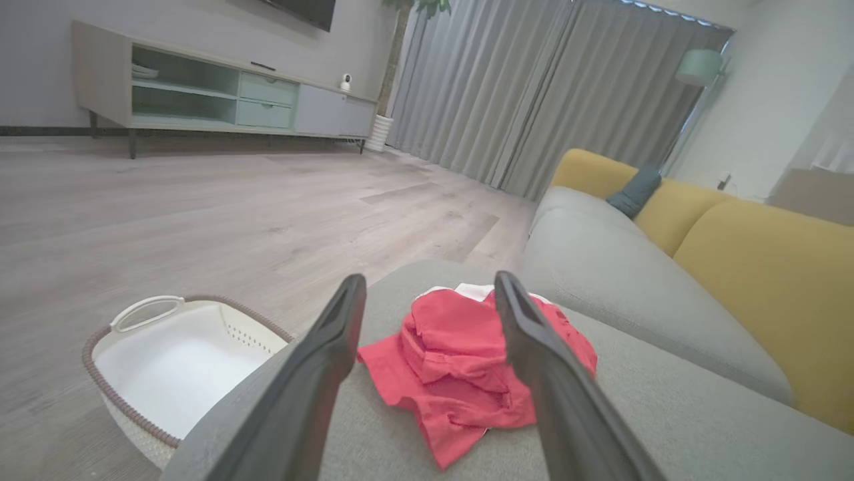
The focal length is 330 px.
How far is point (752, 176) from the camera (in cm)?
171.9
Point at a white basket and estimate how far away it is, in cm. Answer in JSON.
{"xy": [167, 361], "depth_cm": 53.3}
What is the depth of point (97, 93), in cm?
136.8
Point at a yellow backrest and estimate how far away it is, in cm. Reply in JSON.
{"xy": [766, 256], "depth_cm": 93.2}
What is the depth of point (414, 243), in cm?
157.4
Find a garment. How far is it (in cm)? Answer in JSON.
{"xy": [443, 376], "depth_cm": 27.5}
